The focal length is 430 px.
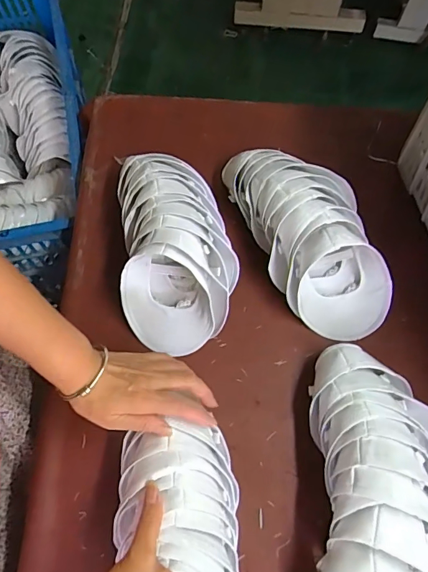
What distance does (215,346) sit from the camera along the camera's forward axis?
1.973 ft

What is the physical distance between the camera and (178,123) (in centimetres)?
76.9

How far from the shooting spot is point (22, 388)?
61.1 centimetres

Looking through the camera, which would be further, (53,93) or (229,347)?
(53,93)

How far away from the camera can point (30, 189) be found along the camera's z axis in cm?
91.7

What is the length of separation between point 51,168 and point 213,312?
0.593m

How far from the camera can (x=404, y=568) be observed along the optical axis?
1.383 ft

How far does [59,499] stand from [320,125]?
0.697 m

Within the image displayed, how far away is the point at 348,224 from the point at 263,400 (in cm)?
26.0

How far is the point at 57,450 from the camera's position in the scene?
1.786ft

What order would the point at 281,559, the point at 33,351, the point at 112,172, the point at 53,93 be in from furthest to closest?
the point at 53,93
the point at 112,172
the point at 281,559
the point at 33,351

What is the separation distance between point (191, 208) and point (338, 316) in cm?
25.3

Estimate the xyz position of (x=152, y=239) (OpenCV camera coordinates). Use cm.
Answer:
(-7.8, -5.9, 54.2)

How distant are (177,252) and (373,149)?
408 millimetres

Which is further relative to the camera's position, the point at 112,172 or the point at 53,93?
the point at 53,93

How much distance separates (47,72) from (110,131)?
0.330 meters

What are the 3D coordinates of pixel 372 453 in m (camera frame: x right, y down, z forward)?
(0.169, 0.178, 0.454)

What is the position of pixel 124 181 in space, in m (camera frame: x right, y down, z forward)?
(-0.130, -0.151, 0.619)

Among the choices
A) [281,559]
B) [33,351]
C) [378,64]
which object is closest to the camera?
[33,351]

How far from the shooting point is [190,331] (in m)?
0.580

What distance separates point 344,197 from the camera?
58.3 centimetres

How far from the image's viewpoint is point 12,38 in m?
1.011
